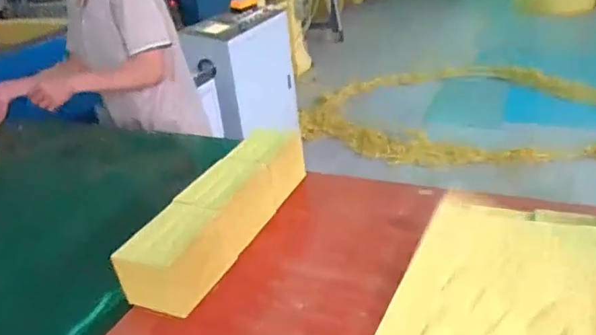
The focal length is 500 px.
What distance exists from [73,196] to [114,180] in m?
0.255

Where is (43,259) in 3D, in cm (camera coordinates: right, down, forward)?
(-103.4, 37.3, 201.5)

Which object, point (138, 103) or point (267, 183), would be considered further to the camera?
point (138, 103)

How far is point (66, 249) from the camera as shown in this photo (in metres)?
2.027

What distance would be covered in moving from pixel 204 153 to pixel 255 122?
3.124 ft

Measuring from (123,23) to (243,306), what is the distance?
3.149 ft

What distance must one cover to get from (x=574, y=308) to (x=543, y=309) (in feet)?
0.034

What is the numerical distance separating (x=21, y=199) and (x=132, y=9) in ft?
3.080

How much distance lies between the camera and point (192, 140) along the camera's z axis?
1721 millimetres

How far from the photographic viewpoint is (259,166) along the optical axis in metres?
0.955

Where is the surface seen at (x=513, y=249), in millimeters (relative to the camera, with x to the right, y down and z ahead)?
(78, 30, 179)

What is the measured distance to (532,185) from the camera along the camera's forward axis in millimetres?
2448

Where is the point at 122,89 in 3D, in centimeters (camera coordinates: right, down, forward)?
(-54.4, -24.3, 154.4)

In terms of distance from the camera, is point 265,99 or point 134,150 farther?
point 265,99

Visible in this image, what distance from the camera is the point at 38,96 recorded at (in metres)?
1.466

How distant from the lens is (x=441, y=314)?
182 mm

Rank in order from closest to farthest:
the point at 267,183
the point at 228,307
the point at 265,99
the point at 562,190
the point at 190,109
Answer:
the point at 228,307
the point at 267,183
the point at 190,109
the point at 562,190
the point at 265,99

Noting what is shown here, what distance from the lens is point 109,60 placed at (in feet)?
4.958

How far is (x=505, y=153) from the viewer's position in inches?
104.40

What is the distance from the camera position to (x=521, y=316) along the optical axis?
6.94 inches

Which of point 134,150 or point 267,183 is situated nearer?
point 267,183

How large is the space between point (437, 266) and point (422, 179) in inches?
83.93

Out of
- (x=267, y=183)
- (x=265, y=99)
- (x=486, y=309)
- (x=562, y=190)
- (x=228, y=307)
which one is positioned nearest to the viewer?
(x=486, y=309)
